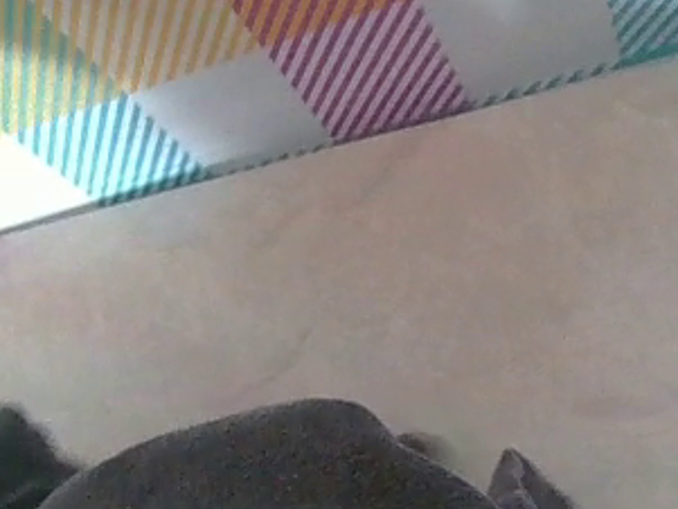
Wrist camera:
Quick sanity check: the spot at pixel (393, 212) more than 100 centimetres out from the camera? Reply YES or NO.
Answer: NO
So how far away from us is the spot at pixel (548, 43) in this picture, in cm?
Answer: The camera is 48.4 centimetres from the spot at pixel (548, 43).
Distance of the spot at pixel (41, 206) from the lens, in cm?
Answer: Its depth is about 61.7 centimetres.
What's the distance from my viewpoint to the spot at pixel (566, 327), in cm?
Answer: Approximately 42.8 centimetres.
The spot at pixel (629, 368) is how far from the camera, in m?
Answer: I'd estimate 0.405 metres.
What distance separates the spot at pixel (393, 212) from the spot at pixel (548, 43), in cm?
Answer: Straight line: 12.3 centimetres.
